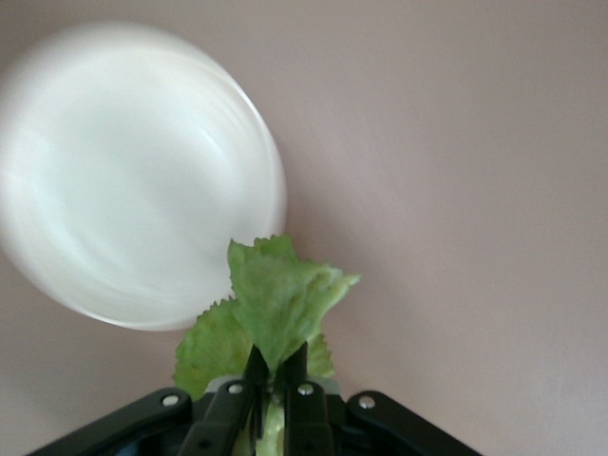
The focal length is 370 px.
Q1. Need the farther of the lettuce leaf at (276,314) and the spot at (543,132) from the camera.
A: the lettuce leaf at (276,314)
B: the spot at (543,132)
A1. B

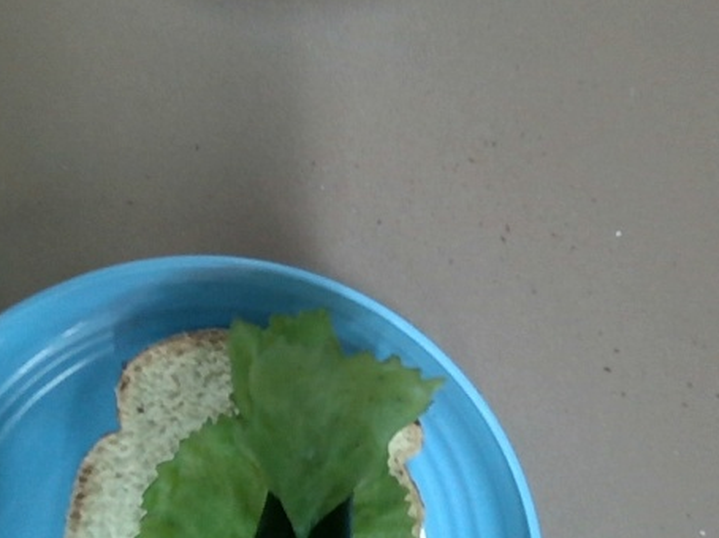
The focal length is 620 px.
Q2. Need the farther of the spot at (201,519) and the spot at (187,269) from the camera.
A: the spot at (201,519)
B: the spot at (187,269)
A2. B

